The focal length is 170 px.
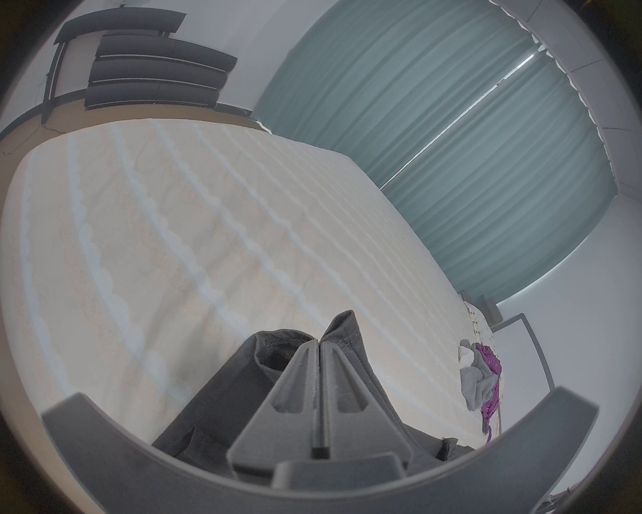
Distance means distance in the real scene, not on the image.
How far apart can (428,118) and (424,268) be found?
4.097 ft

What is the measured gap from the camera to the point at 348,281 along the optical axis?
11.63 inches

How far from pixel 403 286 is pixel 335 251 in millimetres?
254

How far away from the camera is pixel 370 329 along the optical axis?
0.862 ft

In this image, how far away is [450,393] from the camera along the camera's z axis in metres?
0.314

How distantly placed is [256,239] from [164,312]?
0.451ft

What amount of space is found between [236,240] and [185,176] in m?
0.128

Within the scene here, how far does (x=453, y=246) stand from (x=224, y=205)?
5.676 ft

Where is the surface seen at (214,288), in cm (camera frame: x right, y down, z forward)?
(-10.2, 3.0, 15.1)

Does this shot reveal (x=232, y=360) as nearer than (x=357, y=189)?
Yes

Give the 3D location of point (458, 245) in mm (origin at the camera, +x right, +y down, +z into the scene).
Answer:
(1244, -112, 1294)

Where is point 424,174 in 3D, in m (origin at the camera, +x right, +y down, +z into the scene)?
(0.857, -0.682, 1.206)

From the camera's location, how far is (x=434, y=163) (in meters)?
1.137

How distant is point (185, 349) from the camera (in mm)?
107

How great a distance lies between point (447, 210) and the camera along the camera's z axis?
1.229 metres

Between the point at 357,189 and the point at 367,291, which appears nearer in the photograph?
the point at 367,291

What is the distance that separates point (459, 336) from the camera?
0.613 meters

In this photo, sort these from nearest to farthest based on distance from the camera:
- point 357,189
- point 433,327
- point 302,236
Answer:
point 302,236, point 433,327, point 357,189

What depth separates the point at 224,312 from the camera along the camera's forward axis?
146 mm

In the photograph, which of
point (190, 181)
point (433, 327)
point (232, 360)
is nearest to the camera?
point (232, 360)

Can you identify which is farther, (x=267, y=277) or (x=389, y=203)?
(x=389, y=203)

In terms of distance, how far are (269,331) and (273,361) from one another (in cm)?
3.2

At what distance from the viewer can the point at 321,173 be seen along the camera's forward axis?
536mm
